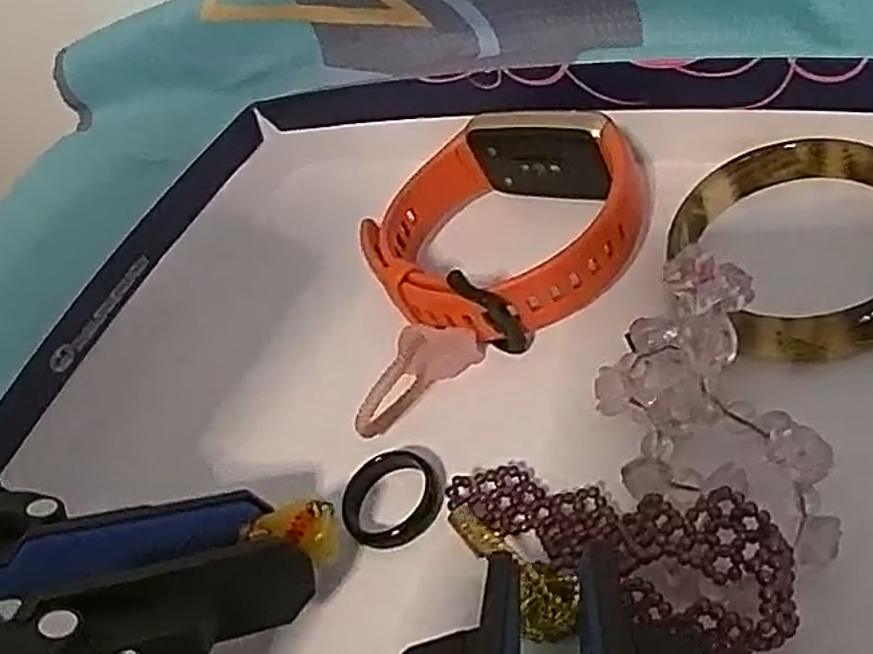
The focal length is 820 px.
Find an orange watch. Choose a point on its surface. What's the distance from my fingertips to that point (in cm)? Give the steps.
Where the fingertips would meet: pixel (546, 599), depth ≈ 12.9 cm
Orange watch: pixel (575, 157), depth ≈ 19.8 cm
Ahead = object depth - fingertip depth = 19.8 - 12.9 = 6.9 cm
Right of the fingertips ≈ 0.8 cm
Down from the fingertips ≈ -9.0 cm
Straight-line distance = √(ahead² + right² + down²) = √(6.9² + 0.8² + (-9.0)²) = 11.4 cm
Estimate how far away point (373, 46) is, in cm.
34.7
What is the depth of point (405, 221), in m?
0.21
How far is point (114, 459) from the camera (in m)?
0.21
